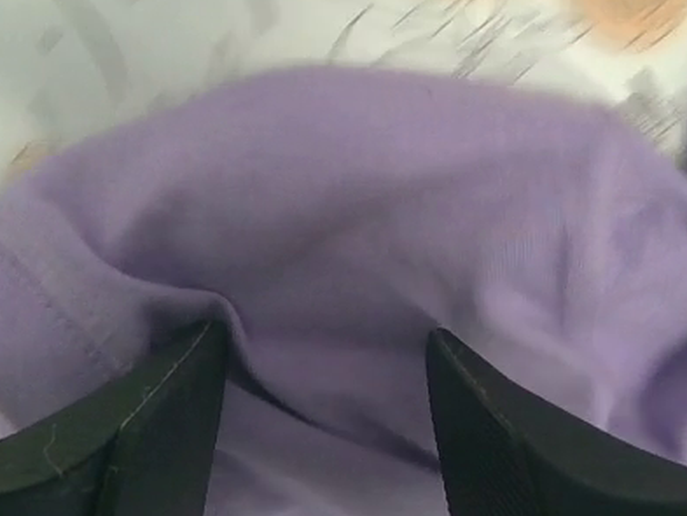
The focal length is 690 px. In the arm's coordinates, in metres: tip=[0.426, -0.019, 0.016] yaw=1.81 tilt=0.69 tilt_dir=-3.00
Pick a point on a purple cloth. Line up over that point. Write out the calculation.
Purple cloth: at (333, 210)
Spot straight below the gripper: (318, 339)
Offset right in the picture ≈ 0.003 m
Offset up in the picture ≈ 0.029 m
Picture right, in the arm's axes = (cos(yaw), sin(yaw)) = (cos(1.81), sin(1.81)) = (-0.237, 0.972)
Picture up, in the arm's axes = (-sin(yaw), cos(yaw)) = (-0.972, -0.237)
Move = offset right * picture right + offset up * picture up = 0.003 * (-0.237, 0.972) + 0.029 * (-0.972, -0.237) = (-0.029, -0.004) m
Goal = tip + move = (0.426, -0.019) + (-0.029, -0.004) = (0.397, -0.023) m
Distance to move = sqrt((-0.029)^2 + (-0.004)^2) = 0.029 m
Lined up to begin with (within 0.02 m)? 0.029 >= 0.02, so no
